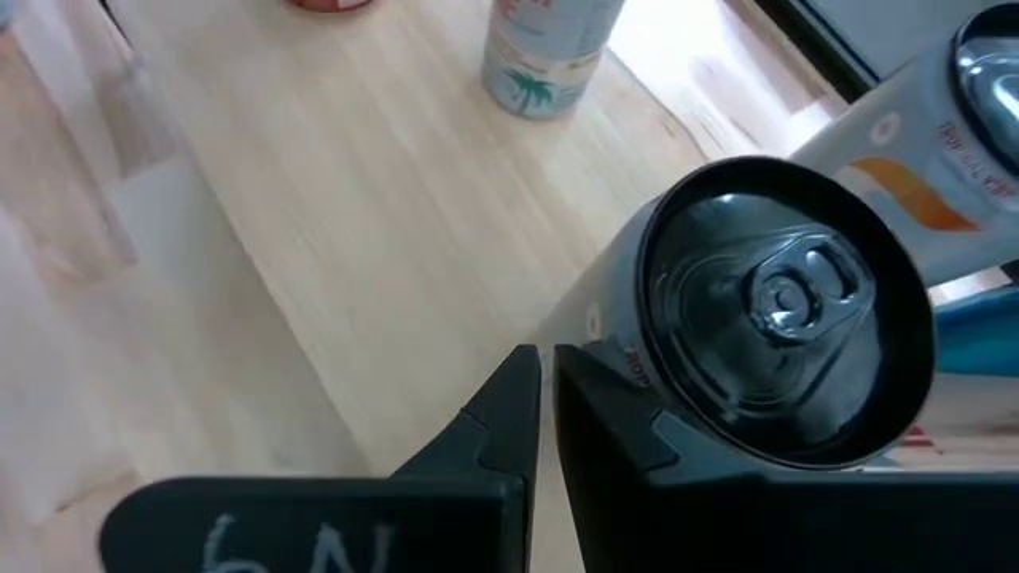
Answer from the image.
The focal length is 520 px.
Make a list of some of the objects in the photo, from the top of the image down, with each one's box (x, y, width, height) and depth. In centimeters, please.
1. white can with palm tree: [482, 0, 142, 118]; 22.9 cm
2. black-topped beverage can: [791, 2, 228, 284]; 11.5 cm
3. black-topped beverage can: [537, 158, 398, 312]; 9.2 cm
4. blue object: [936, 285, 83, 92]; 14.1 cm

